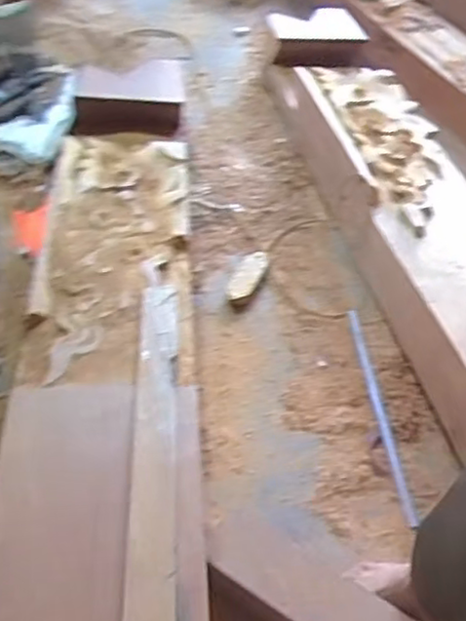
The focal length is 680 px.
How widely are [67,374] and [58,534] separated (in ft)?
0.871

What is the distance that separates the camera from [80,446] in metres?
1.019

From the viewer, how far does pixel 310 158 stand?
189.7 cm

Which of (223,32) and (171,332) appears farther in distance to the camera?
(223,32)

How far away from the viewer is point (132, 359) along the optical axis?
3.761 feet

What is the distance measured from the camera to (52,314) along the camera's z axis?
1.186m

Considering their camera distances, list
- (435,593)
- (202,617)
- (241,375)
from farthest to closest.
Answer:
(241,375) > (435,593) > (202,617)

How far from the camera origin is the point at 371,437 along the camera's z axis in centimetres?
132.8

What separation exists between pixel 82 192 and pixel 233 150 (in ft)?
2.085

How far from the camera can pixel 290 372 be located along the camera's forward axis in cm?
143.5

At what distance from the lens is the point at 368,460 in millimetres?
1286

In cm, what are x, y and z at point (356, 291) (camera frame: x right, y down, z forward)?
(29.0, -4.6, 159.6)

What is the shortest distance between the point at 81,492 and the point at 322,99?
1265 millimetres

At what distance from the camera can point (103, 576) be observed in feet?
2.932

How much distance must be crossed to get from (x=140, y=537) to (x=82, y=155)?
88.7 centimetres

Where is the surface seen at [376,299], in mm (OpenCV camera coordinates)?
(328, -25, 1550)

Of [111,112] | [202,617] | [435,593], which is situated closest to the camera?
[202,617]

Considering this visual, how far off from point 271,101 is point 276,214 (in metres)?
0.487

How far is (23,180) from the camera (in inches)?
65.57

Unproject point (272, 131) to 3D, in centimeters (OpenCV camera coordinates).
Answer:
(11.6, -52.9, 198.4)

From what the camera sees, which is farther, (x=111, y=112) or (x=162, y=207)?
(x=111, y=112)

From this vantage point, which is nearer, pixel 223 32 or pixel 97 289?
pixel 97 289

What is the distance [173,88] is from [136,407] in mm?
1284
